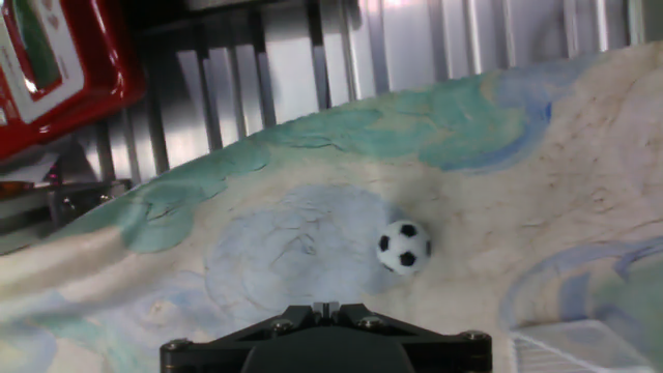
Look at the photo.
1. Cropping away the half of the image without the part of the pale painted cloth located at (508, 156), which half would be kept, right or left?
right
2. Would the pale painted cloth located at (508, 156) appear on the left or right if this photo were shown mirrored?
left
